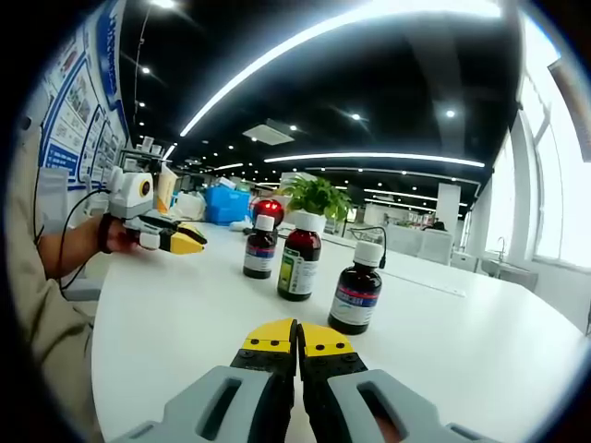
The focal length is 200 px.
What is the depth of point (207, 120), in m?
3.879
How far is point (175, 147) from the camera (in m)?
5.113
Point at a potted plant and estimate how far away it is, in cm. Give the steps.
Position in the image: (317, 197)
Edges: (290, 182), (342, 219)
Apparent span = √((342 - 290)² + (219 - 182)²) = 64 px
True span ≈ 33.5 cm
Depth = focal length · true span / apparent span = 200 · 33.5 / 64 = 104.7 cm
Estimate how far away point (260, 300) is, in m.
0.235
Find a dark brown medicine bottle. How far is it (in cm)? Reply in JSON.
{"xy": [360, 281], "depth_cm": 18.2}
